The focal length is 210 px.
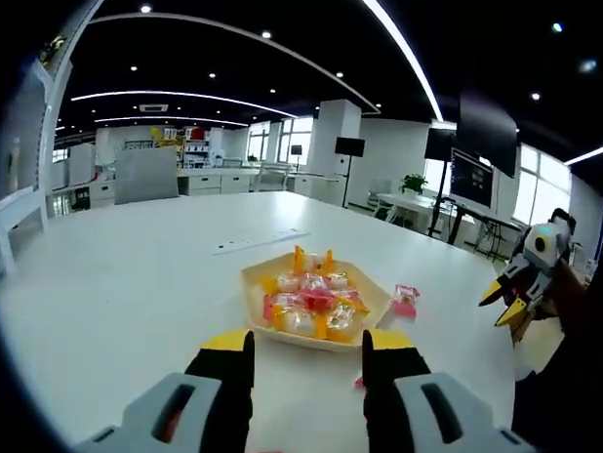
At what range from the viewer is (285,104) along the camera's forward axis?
4.915m

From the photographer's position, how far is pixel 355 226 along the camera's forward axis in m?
0.727

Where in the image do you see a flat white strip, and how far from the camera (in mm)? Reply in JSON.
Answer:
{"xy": [260, 241], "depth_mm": 486}

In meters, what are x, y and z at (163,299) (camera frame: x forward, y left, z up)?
(0.234, 0.200, -0.102)

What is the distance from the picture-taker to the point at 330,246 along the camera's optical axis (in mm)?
508

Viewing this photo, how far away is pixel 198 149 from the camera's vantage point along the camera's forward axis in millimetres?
5564

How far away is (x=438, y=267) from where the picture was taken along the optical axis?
443 mm

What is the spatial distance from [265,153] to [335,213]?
5.330m

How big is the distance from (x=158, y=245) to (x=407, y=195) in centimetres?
285.5

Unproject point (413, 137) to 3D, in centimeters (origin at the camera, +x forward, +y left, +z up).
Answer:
(403.8, -262.8, 214.1)

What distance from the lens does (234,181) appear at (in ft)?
7.763

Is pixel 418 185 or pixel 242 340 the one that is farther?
pixel 418 185

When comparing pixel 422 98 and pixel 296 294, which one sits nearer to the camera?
pixel 296 294

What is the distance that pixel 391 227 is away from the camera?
0.774m

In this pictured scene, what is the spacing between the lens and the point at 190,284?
28.2cm

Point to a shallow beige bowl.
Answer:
(251, 286)

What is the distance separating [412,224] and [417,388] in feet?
8.976

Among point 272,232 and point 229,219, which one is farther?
point 229,219

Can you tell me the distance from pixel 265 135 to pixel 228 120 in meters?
1.422
